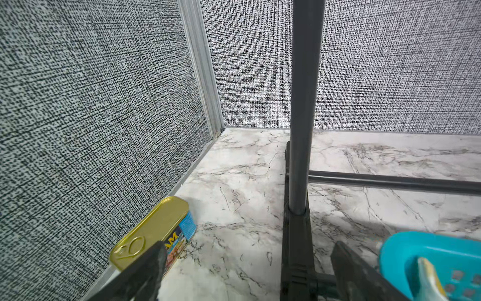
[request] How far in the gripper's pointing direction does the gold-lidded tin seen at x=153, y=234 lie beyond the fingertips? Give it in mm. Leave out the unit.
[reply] 81
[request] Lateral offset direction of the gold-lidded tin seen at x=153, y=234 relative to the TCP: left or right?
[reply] left
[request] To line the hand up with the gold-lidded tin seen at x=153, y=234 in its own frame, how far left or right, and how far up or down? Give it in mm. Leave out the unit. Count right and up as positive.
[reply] [-114, -89]
